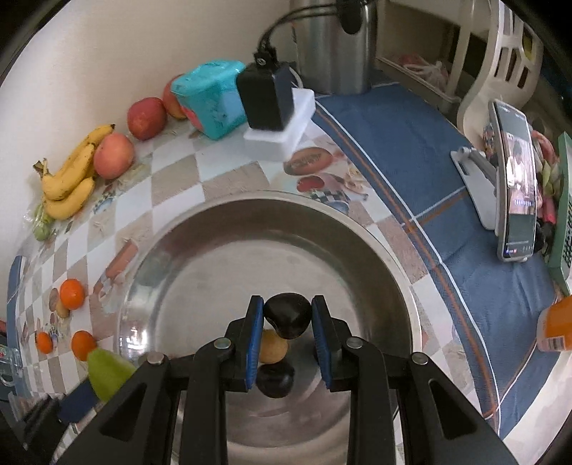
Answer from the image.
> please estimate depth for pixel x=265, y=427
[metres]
0.126 m.
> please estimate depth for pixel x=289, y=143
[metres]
0.204 m.
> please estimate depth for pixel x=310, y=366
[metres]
0.143 m.
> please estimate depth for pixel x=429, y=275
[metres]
0.153 m.
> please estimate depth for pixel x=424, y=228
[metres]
0.170 m.
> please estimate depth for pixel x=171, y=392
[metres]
0.060 m.
